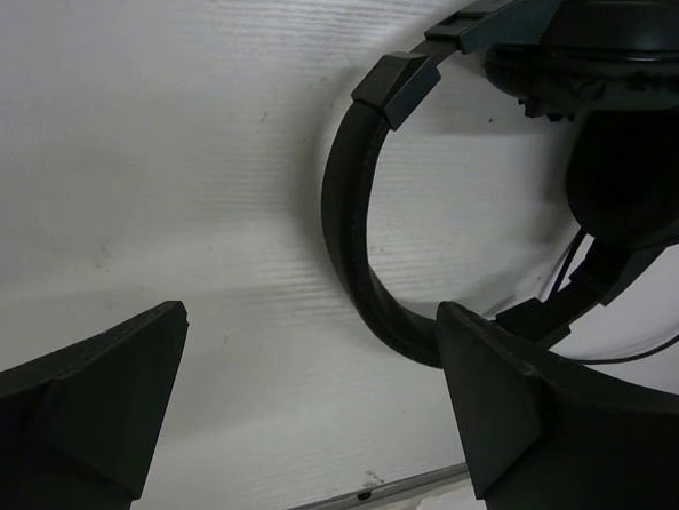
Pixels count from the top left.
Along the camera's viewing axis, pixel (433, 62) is fifteen centimetres out.
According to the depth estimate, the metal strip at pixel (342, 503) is twenty-seven centimetres from the camera.
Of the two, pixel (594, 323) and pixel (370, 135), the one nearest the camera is pixel (370, 135).
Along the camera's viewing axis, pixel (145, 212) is eighteen centimetres out.
